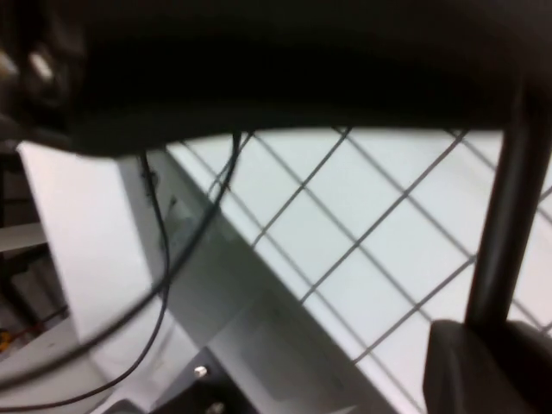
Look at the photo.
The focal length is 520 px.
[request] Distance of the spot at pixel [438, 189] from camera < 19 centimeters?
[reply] No
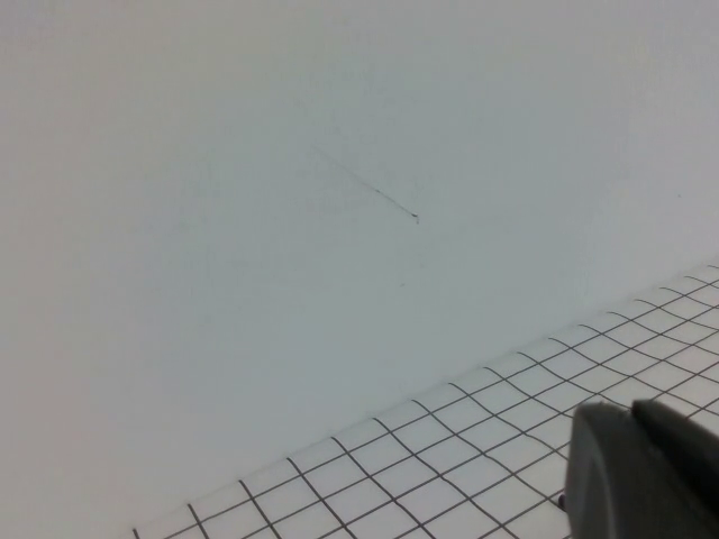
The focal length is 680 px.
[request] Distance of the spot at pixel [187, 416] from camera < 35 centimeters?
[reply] No
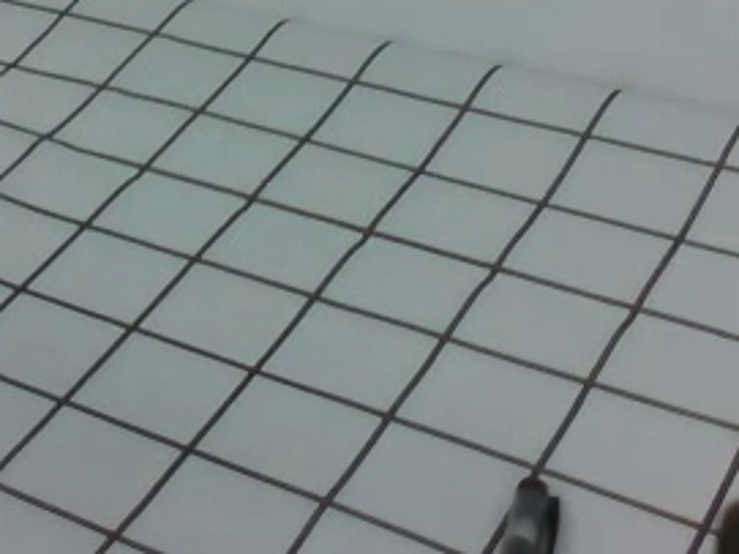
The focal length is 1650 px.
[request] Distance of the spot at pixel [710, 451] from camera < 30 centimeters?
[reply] No
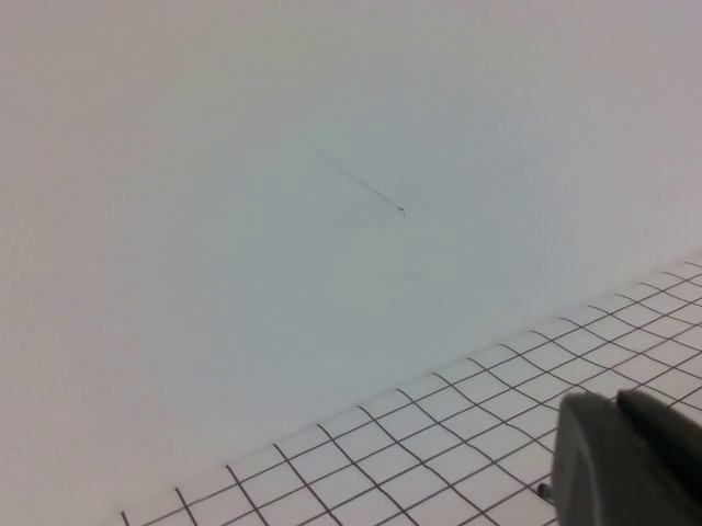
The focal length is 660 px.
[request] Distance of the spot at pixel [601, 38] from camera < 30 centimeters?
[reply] No
